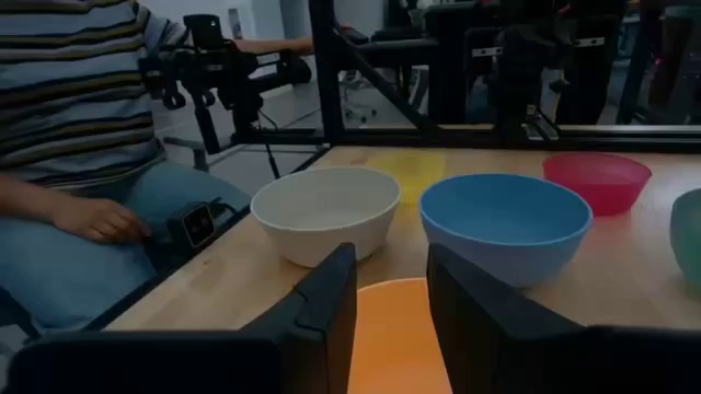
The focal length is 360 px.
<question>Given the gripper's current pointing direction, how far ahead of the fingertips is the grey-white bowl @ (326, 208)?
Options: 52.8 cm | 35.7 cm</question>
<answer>35.7 cm</answer>
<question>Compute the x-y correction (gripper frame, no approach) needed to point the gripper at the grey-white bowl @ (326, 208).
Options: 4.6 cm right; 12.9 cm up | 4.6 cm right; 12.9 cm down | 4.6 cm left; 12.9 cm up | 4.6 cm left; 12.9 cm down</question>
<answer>4.6 cm left; 12.9 cm down</answer>
